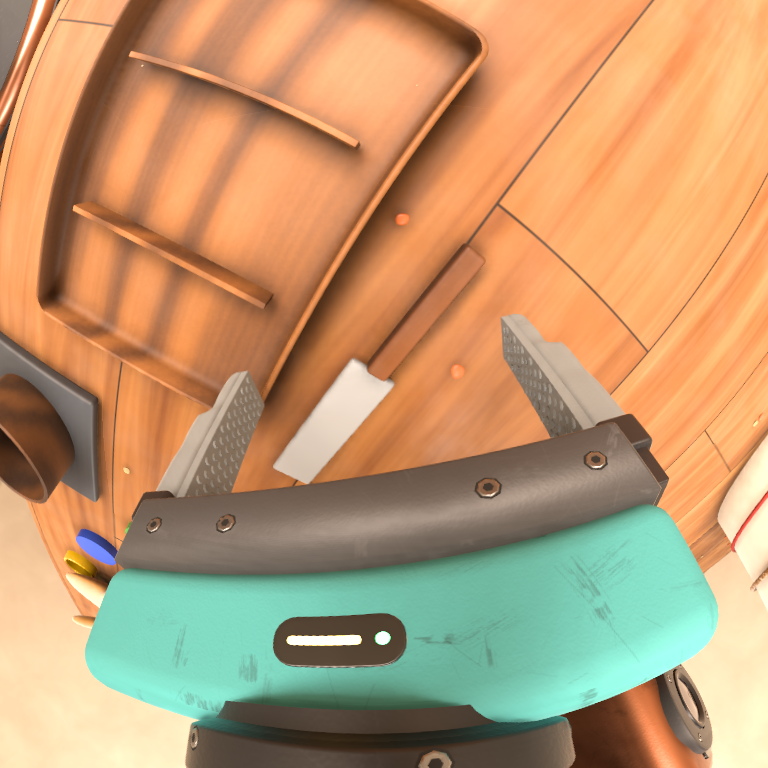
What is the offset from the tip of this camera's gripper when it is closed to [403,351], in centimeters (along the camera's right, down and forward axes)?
(1.3, -0.7, 2.2)

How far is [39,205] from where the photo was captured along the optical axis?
4.86 inches

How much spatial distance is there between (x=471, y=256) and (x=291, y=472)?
17.2cm

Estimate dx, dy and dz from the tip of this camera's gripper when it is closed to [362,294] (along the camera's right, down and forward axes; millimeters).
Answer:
(-6, -34, 16)

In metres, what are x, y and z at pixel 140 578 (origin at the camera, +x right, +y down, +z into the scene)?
(-0.048, 0.038, 0.052)

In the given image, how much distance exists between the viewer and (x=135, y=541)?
6.1 cm

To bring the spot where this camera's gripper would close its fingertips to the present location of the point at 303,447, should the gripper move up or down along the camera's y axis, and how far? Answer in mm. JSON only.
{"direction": "down", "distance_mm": 48}

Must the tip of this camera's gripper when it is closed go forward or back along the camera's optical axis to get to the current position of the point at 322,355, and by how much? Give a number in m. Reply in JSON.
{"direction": "forward", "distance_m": 0.034}

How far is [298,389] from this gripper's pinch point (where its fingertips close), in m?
0.064

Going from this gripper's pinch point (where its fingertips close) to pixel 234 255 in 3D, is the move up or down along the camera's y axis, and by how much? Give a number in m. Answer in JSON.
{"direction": "up", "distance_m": 0.052}

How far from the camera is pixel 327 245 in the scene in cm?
15.2

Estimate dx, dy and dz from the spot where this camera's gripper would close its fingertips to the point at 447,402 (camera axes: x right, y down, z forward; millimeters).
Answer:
(40, 20, 52)

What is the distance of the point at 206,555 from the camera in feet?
0.186

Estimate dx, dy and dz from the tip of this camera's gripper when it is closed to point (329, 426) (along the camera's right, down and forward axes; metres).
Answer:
(-0.028, 0.034, 0.054)

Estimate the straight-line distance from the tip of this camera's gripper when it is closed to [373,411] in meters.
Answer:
0.060

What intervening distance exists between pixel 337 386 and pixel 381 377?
2.6cm

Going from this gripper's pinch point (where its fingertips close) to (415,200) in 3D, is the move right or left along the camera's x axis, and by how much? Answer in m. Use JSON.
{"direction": "right", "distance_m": 0.018}

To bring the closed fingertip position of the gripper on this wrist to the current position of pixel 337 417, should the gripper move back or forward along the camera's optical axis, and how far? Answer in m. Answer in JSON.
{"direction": "forward", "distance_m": 0.051}

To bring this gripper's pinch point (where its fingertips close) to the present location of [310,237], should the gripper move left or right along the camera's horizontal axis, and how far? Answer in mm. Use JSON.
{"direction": "left", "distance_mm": 29}

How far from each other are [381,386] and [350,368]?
0.065 ft
